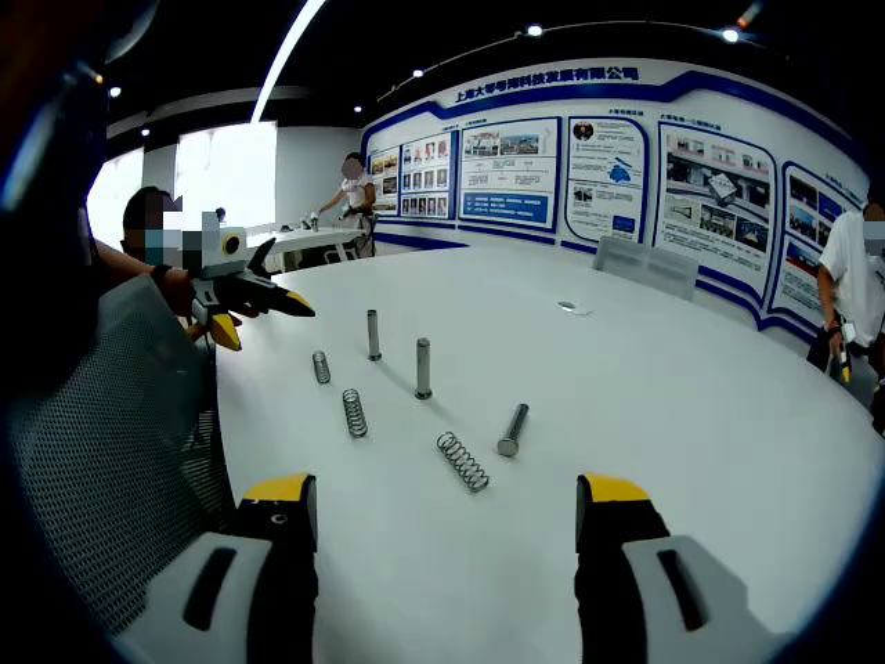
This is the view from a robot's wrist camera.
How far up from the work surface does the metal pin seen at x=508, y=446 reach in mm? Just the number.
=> 16
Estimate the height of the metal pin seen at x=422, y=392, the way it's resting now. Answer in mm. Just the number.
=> 57
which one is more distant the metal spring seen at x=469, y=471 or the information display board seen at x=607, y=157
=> information display board
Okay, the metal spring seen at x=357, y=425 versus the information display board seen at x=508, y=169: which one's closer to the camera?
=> metal spring
